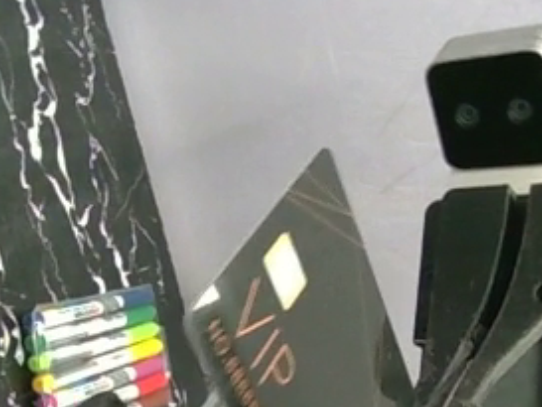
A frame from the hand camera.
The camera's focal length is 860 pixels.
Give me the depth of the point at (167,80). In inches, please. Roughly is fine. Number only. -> 28
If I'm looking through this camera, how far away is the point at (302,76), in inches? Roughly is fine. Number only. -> 26
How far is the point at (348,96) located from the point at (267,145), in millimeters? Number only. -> 76
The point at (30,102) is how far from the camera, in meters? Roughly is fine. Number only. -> 0.56
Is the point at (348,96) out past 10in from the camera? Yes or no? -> yes
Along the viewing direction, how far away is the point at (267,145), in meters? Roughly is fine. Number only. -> 0.69
